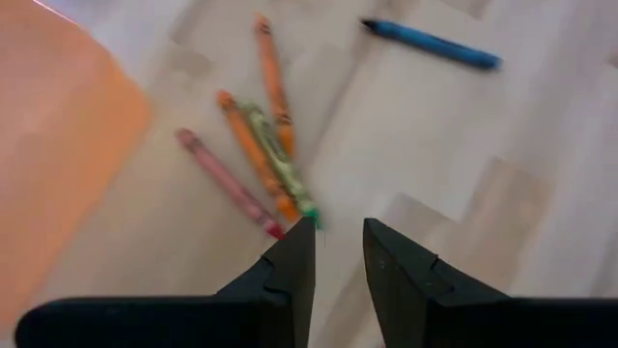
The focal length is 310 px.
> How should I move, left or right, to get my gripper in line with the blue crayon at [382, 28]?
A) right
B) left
A
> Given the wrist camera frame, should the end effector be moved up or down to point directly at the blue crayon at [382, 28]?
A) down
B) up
B
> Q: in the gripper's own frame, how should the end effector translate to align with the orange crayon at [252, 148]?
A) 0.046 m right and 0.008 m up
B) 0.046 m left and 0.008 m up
B
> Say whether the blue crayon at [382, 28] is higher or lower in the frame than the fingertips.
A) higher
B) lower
A
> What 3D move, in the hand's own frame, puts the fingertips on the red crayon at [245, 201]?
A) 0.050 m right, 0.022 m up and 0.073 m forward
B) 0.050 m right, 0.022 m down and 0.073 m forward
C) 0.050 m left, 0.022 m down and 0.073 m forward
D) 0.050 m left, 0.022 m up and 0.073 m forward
C
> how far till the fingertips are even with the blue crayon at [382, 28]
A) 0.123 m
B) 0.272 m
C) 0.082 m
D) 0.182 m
A
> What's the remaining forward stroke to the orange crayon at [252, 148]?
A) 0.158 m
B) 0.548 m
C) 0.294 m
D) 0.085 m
D
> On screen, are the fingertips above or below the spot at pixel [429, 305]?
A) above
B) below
A
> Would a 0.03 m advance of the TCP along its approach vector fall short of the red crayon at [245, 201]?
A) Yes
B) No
A
